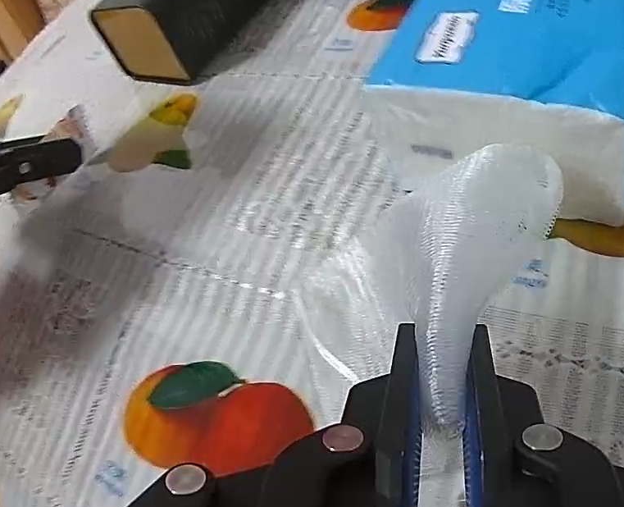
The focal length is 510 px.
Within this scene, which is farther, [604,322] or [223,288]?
[223,288]

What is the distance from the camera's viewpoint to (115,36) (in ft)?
0.967

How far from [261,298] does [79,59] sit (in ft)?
1.110

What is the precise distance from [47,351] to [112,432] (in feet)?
0.211

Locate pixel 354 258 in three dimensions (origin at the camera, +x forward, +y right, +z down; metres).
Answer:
(0.144, 0.012, 0.001)

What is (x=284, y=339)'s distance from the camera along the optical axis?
180mm

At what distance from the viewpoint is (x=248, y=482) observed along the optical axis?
7.7 cm

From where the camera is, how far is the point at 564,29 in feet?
0.439

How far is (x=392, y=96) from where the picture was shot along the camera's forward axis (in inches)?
5.99

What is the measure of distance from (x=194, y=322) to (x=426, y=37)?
0.452ft

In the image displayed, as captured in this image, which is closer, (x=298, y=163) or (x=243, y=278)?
(x=243, y=278)

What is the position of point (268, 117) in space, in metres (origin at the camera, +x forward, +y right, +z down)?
(0.251, -0.024, -0.068)

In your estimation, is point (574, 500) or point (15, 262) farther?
point (15, 262)

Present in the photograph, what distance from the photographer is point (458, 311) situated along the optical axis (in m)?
0.119

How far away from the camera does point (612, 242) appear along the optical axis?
5.94 inches

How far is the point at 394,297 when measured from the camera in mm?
131

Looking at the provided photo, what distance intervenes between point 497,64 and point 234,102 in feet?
0.548

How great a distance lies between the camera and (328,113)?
238 millimetres

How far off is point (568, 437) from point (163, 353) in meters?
0.162

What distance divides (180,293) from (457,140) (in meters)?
0.128

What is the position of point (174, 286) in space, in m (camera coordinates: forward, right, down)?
(0.212, -0.060, 0.015)

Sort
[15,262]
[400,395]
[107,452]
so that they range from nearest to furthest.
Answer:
[400,395]
[107,452]
[15,262]

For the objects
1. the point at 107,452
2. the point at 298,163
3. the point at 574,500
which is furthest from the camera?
the point at 298,163
